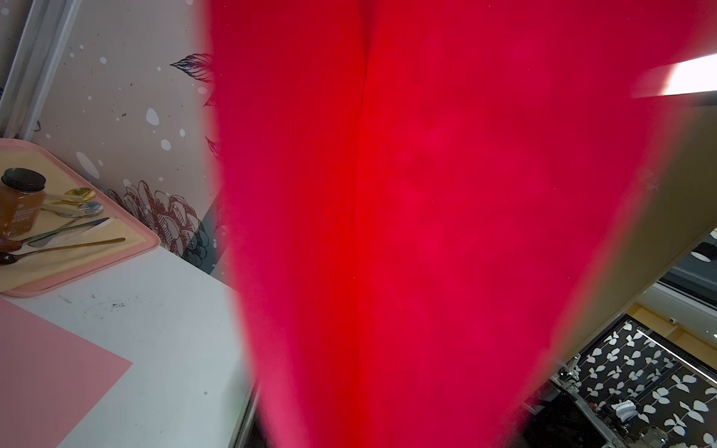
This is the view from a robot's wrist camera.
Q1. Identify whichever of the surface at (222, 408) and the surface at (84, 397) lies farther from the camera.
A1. the surface at (222, 408)

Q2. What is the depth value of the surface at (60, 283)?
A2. 425 millimetres

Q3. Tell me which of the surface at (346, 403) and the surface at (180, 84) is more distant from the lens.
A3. the surface at (180, 84)

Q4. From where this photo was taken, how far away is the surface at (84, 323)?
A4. 405 millimetres

